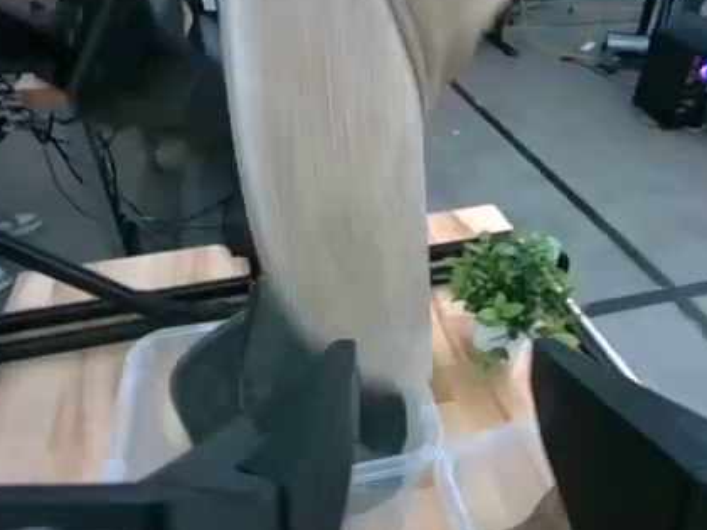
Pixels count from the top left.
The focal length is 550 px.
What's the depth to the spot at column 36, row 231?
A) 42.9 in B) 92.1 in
B) 92.1 in
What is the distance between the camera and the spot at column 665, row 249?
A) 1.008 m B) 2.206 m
B) 2.206 m
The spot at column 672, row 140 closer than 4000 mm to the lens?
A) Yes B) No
A) Yes
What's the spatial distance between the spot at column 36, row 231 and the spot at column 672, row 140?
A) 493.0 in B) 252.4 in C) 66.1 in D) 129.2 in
D) 129.2 in
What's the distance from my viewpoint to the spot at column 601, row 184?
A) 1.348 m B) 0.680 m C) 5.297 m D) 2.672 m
D) 2.672 m
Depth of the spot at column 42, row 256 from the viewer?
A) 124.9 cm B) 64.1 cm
B) 64.1 cm
